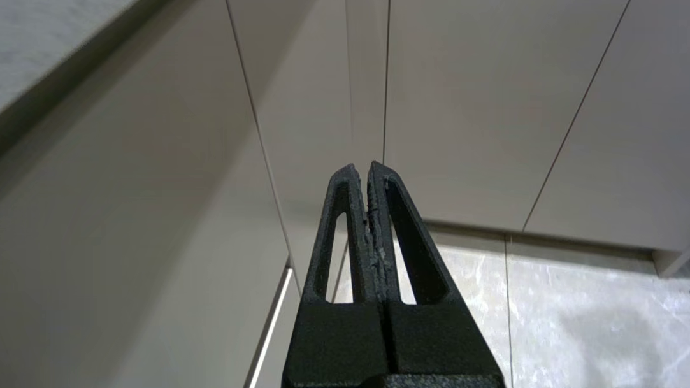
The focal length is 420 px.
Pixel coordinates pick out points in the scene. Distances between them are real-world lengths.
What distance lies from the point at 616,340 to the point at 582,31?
25.12 inches

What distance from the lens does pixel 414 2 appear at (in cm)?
61.3

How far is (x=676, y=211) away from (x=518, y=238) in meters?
0.32

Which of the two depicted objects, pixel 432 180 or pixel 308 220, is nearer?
pixel 308 220

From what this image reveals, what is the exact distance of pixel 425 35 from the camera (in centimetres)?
65.0

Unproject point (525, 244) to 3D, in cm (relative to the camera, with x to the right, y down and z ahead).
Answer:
(44.2, 12.4, 103.7)

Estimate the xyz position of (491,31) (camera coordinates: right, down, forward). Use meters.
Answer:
(0.217, -0.243, 0.627)

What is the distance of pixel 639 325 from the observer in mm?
889

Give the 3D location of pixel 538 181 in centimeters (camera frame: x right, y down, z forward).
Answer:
(38.1, -2.5, 83.7)

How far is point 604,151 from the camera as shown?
0.76 metres

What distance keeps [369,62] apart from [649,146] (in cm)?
50.4

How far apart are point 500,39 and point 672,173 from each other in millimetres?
429

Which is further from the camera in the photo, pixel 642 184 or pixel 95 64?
pixel 642 184

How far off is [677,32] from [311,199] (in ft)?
1.81

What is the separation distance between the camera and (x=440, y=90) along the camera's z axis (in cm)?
72.0

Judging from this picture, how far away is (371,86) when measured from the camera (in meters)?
0.74

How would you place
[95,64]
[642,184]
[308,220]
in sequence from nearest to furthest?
[95,64] → [308,220] → [642,184]

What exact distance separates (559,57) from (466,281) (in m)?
0.54

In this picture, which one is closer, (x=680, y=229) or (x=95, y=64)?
(x=95, y=64)

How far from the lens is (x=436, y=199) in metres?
0.93

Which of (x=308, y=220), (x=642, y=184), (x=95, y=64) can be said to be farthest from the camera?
(x=642, y=184)

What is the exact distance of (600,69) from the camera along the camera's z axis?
0.64 metres

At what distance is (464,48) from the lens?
654mm
